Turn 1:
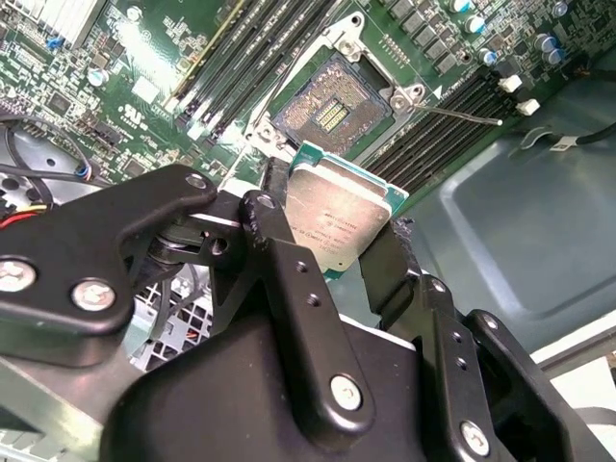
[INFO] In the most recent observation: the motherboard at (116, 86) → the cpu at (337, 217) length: 7 in
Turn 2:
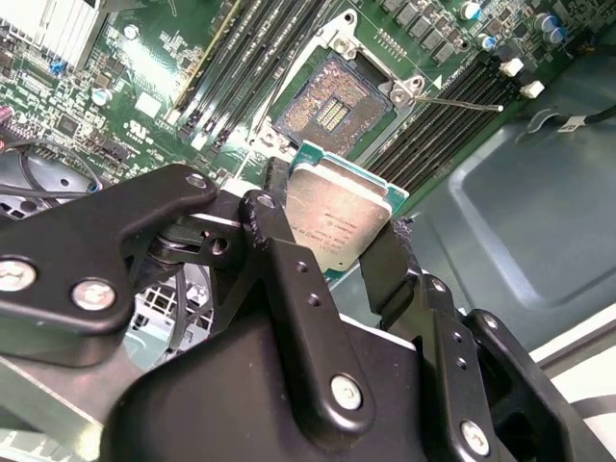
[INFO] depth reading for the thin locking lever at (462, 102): 9 in
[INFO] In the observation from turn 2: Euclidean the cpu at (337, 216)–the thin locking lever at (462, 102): 6 in
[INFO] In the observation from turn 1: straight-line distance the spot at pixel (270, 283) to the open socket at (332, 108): 7 in
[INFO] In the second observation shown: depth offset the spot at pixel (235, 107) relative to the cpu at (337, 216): 4 in
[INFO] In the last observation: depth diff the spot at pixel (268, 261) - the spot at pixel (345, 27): -5 in
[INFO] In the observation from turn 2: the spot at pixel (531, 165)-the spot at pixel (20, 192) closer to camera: The spot at pixel (531, 165)
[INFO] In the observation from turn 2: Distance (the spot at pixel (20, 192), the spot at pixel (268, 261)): 10 in
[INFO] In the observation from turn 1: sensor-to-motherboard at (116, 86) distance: 9 in
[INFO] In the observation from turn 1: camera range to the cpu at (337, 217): 6 in
